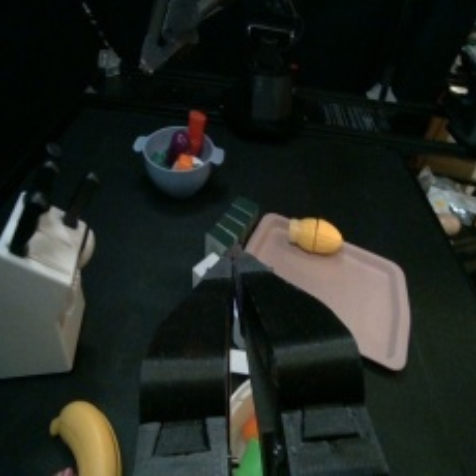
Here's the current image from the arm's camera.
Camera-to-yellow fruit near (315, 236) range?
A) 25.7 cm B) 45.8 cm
B

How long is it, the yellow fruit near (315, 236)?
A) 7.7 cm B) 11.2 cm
A

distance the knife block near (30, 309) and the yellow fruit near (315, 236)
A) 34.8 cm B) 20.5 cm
A

